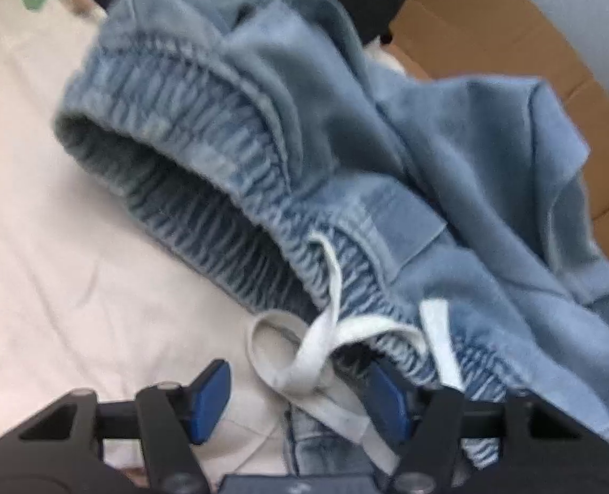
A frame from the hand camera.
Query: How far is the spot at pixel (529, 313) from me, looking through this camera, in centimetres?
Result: Approx. 26.0 centimetres.
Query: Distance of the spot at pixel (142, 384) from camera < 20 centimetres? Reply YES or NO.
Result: YES.
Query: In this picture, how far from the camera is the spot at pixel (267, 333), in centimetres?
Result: Approx. 17.4 centimetres.
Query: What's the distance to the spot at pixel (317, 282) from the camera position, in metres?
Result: Approx. 0.152 metres.
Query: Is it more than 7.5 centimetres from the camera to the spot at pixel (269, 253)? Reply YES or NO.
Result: YES.
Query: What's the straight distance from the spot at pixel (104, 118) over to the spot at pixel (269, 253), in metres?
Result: Approx. 0.091 metres.
